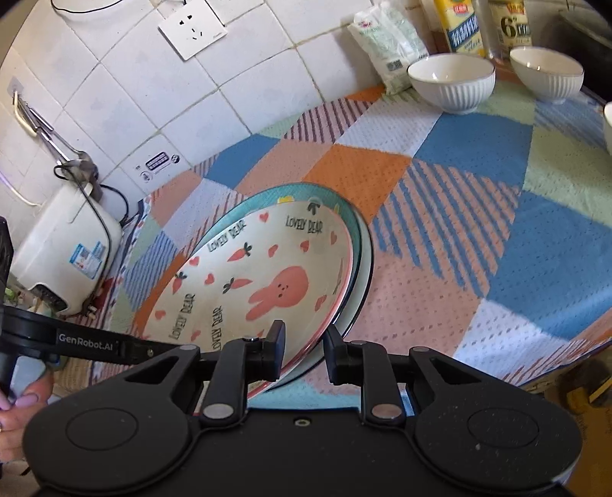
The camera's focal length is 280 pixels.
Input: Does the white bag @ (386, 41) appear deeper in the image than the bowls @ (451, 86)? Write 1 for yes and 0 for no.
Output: 1
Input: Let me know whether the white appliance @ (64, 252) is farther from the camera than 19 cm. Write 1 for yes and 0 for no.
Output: 1
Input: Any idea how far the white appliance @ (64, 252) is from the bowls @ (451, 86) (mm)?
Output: Approximately 667 mm.
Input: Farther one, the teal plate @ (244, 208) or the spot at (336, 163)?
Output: The spot at (336, 163), I'd say.
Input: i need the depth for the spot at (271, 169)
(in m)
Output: The camera is 0.399 m from the spot at (271, 169).
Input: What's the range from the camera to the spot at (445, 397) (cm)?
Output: Looks like 5.8 cm.
